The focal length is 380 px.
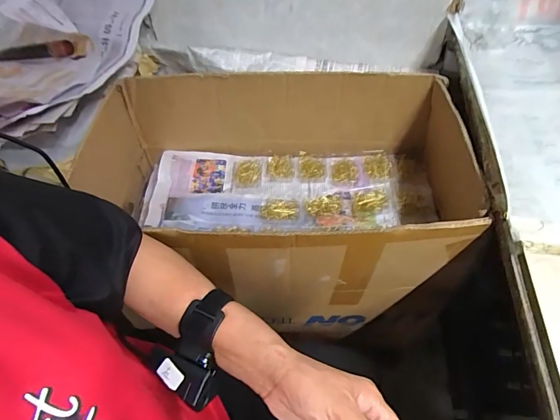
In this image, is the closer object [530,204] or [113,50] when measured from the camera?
[530,204]

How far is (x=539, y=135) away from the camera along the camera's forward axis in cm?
51.6

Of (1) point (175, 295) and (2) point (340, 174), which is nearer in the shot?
(1) point (175, 295)

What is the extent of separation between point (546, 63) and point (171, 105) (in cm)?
65.6

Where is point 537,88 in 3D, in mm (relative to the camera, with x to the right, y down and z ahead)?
(398, -188, 592)

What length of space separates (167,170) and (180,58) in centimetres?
23.5

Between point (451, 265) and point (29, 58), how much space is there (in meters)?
0.820

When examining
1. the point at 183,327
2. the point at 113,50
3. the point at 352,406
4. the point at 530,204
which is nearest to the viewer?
the point at 352,406

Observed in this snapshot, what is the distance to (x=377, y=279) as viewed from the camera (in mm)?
568

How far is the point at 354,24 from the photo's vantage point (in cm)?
76.3

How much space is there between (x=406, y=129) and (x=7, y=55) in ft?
2.591

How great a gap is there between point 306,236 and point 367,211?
0.888 ft

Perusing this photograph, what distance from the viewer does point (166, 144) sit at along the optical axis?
818 millimetres

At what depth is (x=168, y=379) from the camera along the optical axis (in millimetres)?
348

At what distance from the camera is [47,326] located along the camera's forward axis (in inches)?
9.43

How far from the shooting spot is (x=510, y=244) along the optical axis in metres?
0.438

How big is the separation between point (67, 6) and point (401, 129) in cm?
69.0

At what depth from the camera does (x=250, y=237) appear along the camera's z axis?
0.474 m

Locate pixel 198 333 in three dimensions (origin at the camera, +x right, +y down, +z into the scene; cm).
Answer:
(-7.4, 11.3, 34.9)

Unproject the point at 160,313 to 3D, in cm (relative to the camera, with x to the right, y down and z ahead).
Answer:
(-11.6, 10.1, 37.1)

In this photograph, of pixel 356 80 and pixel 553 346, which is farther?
pixel 356 80

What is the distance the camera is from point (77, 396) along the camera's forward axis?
0.786 ft

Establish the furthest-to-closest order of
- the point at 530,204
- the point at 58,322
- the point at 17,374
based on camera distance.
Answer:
the point at 530,204 → the point at 58,322 → the point at 17,374
